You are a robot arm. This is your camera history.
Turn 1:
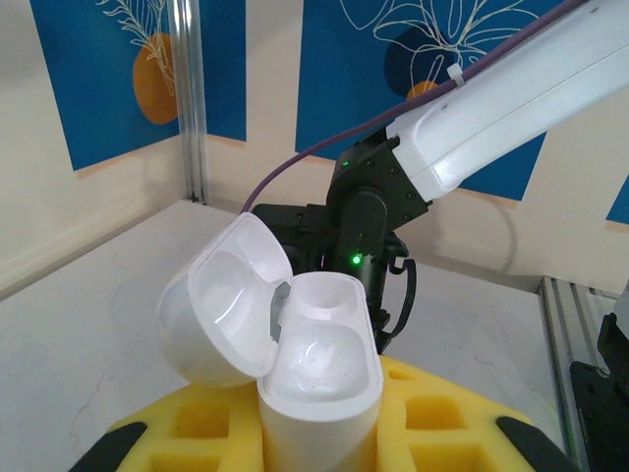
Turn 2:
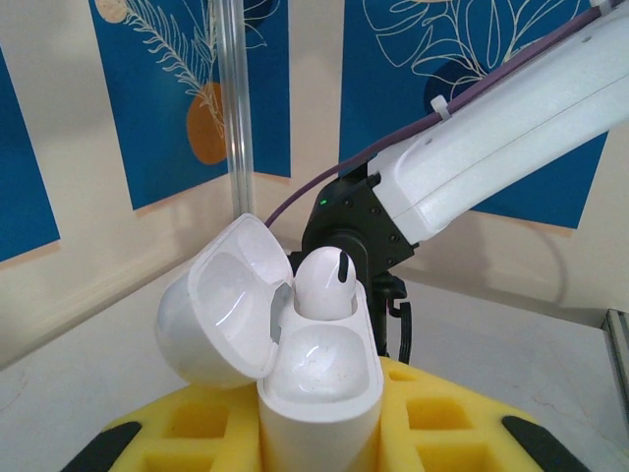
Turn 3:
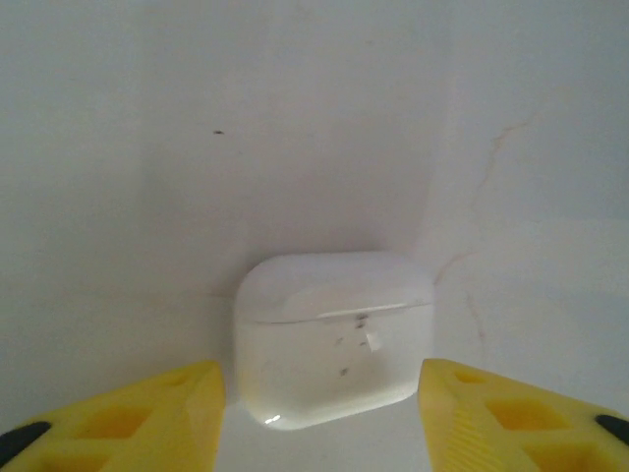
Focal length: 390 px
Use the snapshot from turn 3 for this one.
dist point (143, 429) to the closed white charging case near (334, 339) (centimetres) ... 5.3
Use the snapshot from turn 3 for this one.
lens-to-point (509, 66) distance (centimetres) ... 15.2
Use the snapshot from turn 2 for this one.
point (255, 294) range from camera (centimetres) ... 7.3
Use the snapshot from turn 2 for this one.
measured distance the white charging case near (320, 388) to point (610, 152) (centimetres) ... 65.7
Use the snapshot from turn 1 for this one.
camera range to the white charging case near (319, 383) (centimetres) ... 6.5
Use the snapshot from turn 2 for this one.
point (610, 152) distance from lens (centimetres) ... 54.5
